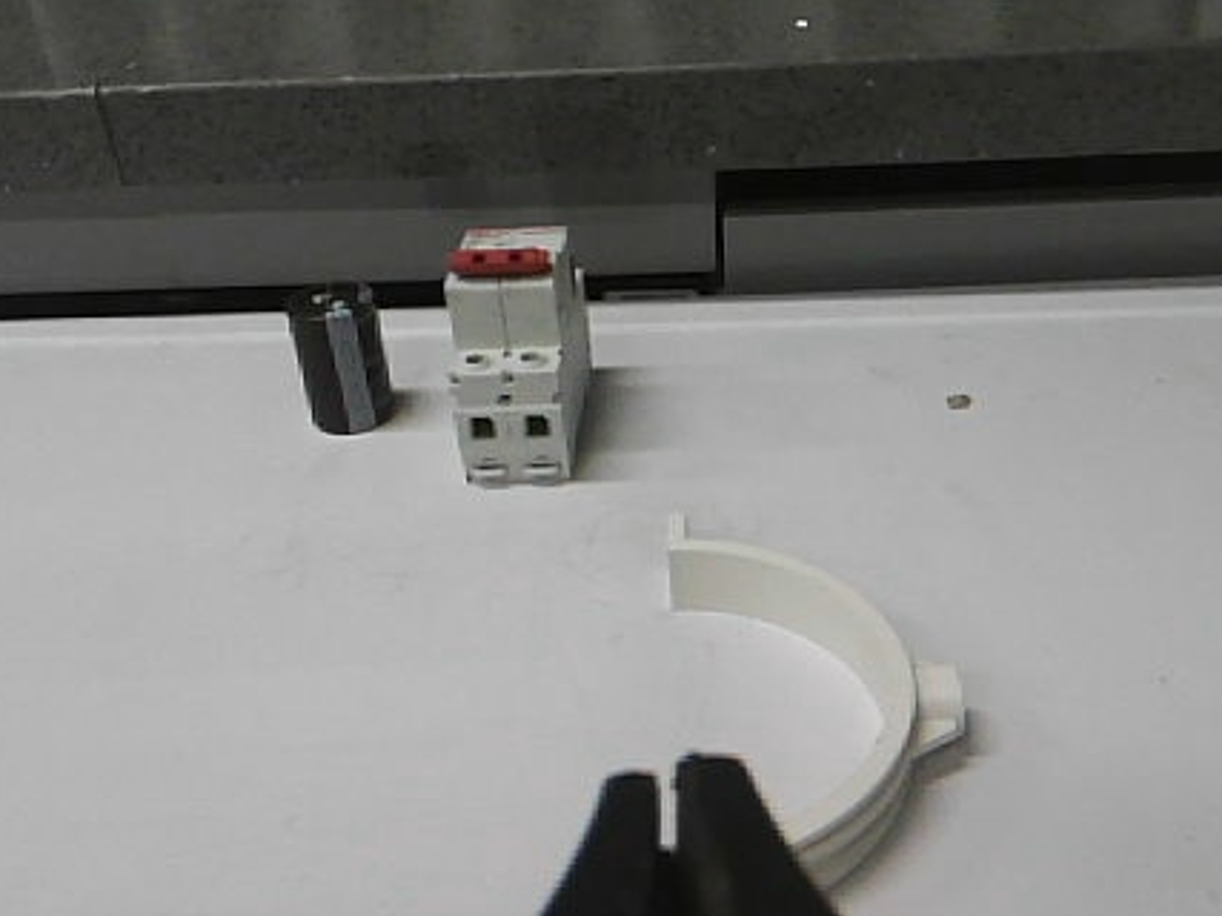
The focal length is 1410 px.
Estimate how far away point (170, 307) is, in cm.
59.2
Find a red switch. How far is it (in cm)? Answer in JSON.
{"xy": [516, 367], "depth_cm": 43.8}
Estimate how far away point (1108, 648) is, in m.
0.373
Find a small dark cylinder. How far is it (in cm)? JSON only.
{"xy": [341, 359], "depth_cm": 47.9}
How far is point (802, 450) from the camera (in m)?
0.466
